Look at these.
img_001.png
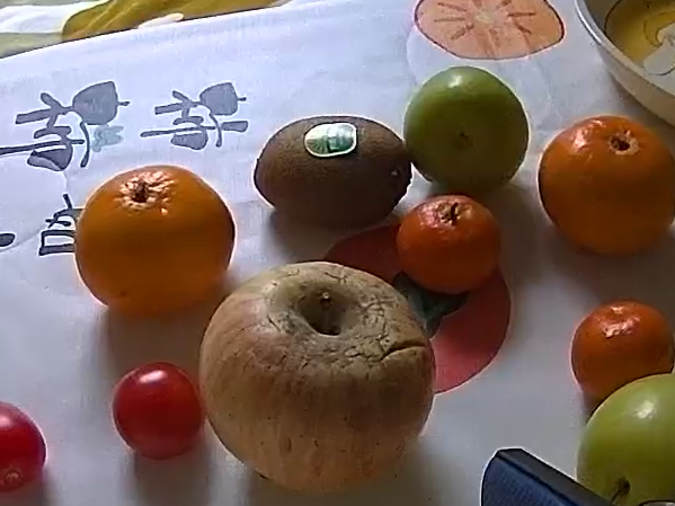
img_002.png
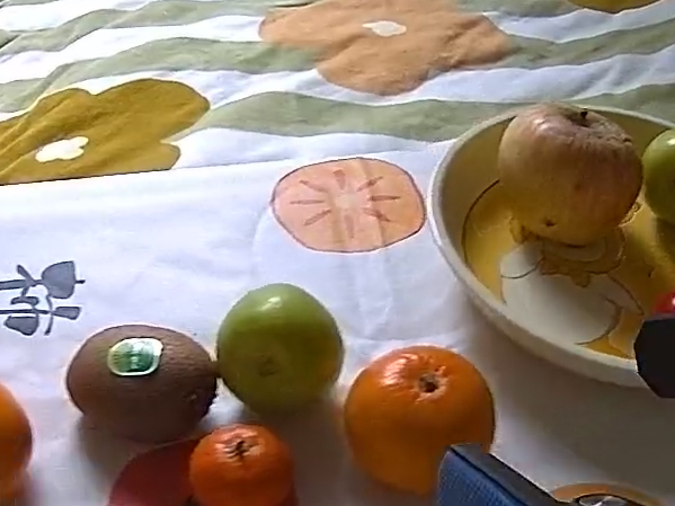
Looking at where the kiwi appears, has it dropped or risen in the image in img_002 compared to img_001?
dropped
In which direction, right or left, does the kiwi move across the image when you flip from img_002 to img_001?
right
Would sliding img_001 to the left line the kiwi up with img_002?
yes
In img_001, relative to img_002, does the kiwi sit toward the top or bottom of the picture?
top
